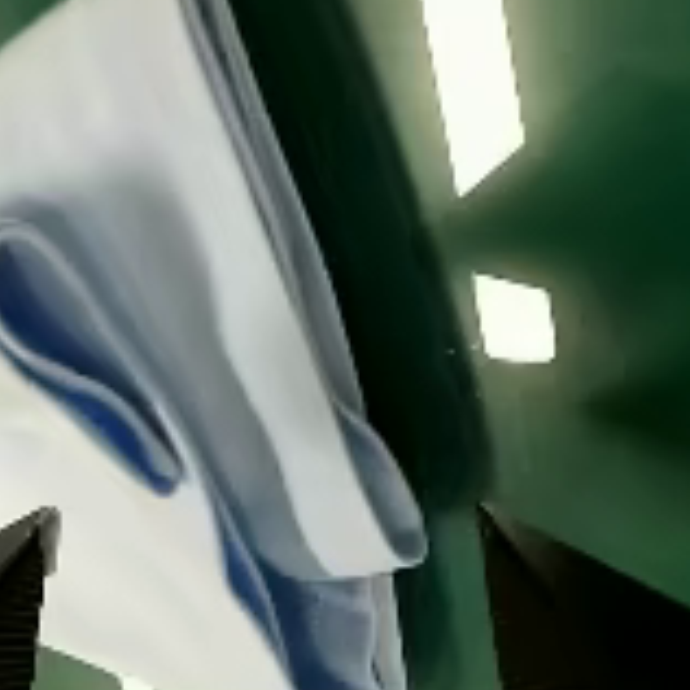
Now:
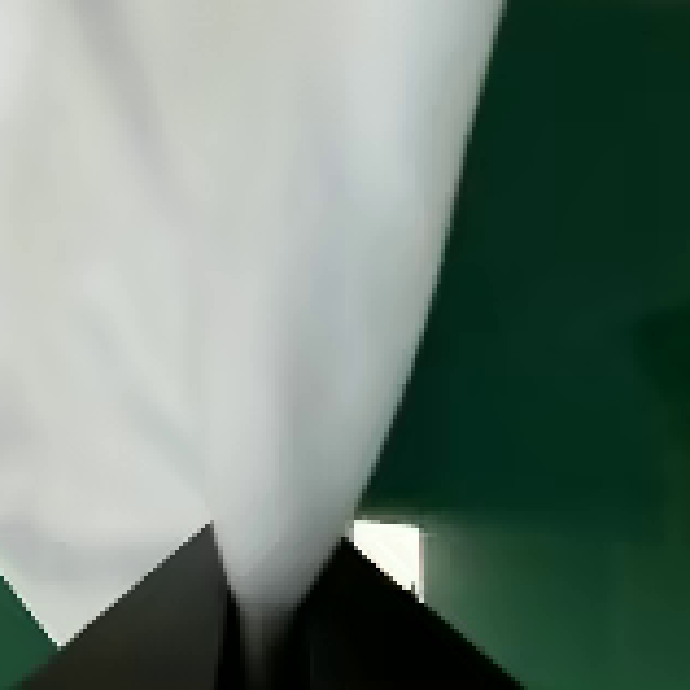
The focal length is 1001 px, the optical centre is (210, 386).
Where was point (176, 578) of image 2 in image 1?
on the gripper
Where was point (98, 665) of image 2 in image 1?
on the gripper
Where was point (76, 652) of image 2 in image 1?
on the gripper
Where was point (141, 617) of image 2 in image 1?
on the gripper
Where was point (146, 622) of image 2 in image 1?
on the gripper
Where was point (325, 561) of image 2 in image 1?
on the gripper
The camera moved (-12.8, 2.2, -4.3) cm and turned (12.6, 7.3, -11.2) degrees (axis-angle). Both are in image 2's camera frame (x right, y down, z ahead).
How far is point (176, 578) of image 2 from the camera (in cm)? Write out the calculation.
Match in image 1: it moves with the camera, so can't triangulate
Depth by eye: about 13.5 cm
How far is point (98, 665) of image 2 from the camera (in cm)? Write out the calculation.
Match in image 1: it moves with the camera, so can't triangulate
Depth by eye: about 10.9 cm
